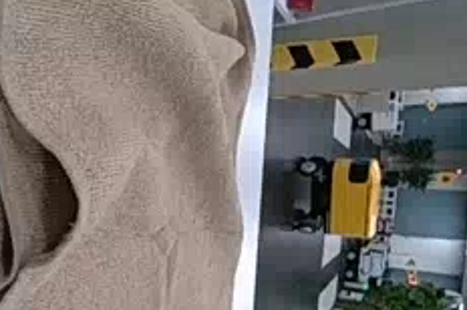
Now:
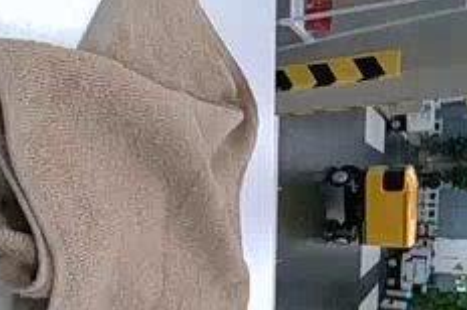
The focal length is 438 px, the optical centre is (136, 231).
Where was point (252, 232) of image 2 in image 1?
[247, 165]
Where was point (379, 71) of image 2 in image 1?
[355, 55]
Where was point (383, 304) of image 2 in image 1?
[341, 295]
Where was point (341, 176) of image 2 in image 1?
[309, 166]
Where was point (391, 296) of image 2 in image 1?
[348, 288]
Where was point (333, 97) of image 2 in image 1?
[309, 80]
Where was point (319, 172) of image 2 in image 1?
[288, 161]
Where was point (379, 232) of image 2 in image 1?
[342, 222]
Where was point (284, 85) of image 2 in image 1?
hidden
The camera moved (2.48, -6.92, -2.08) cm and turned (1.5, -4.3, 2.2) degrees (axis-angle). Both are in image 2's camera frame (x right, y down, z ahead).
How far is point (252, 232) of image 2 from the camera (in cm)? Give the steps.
Same point in image 1: (247, 165)
Lens distortion: small
With the camera's turn undone = (247, 165) rotated by (-1.5, 4.3, -2.2) degrees = (280, 170)
Shift in y = 170 - 232 = -62 px
Pixels from centre = 170 - 231 = -61 px
Depth = (focal length * move down - pixels from centre * move ahead) / shift = (438 * (-6.92) - (-61) * (-2.08)) / (-62) = (-3030.96 - 126.88) / (-62) = -3157.84 / (-62) = 50.9 cm
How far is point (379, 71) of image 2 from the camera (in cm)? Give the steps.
Same point in image 1: (355, 55)
Lens distortion: small
With the camera's turn undone = (355, 55) rotated by (-1.5, 4.3, -2.2) degrees = (388, 52)
Shift in y = 52 - 71 = -19 px
Pixels from centre = 52 - 231 = -179 px
Depth = (focal length * move down - pixels from centre * move ahead) / shift = (438 * (-6.92) - (-179) * (-2.08)) / (-19) = (-3030.96 - 372.32) / (-19) = -3403.28 / (-19) = 179.1 cm
